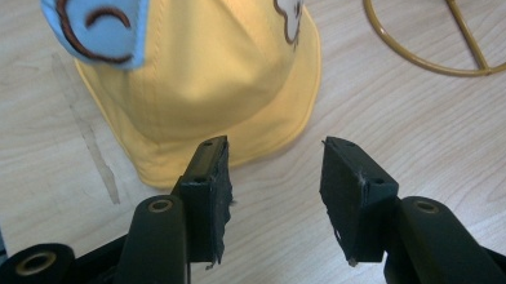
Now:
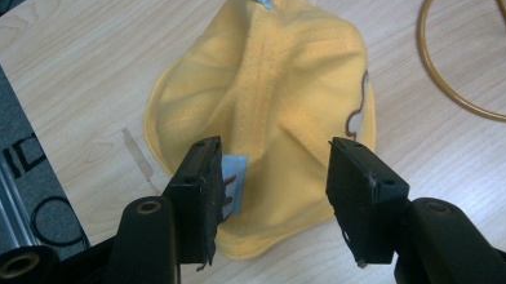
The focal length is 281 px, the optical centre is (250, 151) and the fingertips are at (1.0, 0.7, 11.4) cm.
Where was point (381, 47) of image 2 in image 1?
[330, 2]
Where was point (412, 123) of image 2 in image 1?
[358, 69]
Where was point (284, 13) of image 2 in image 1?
out of view
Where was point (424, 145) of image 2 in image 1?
[367, 90]
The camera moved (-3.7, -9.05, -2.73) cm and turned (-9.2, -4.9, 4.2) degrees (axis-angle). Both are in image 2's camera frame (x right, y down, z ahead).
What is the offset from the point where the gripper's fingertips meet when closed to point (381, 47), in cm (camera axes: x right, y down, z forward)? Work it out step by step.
In image 1: (330, 2)
Lens distortion: small
With the camera's turn undone = (330, 2) rotated by (9.2, 4.9, -4.2) degrees = (353, -75)
Shift in y = -75 - 47 = -122 px
Pixels from centre = -75 - 151 = -226 px
Depth = (focal length * move down - pixels from centre * move ahead) / shift = (281 * (-9.05) - (-226) * (-2.73)) / (-122) = (-2543.05 - 616.98) / (-122) = -3160.03 / (-122) = 25.9 cm
Right of the camera: about 12.2 cm
Down from the camera: about -9.7 cm
Offset = (right, down, depth) - fingertips = (12.2, -9.7, 25.9) - (1.0, 0.7, 11.4) = (11.2, -10.4, 14.5) cm
Would closing now pinch that exact spot? no
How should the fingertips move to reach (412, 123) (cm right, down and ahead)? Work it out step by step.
In image 1: (358, 69)
Lens distortion: small
With the camera's turn undone = (358, 69) rotated by (9.2, 4.9, -4.2) degrees = (386, 3)
Shift in y = 3 - 123 = -120 px
Pixels from centre = 3 - 151 = -148 px
Depth = (focal length * move down - pixels from centre * move ahead) / shift = (281 * (-9.05) - (-148) * (-2.73)) / (-120) = (-2543.05 - 404.04) / (-120) = -2947.09 / (-120) = 24.6 cm
Right of the camera = (x - centre x) * depth / focal length = (412 - 250) * 24.6 / 281 = 14.2 cm
Down from the camera = (y - centre y) * depth / focal length = (123 - 151) * 24.6 / 281 = -2.5 cm
Offset = (right, down, depth) - fingertips = (14.2, -2.5, 24.6) - (1.0, 0.7, 11.4) = (13.2, -3.2, 13.2) cm
Would closing now pinch that exact spot? no
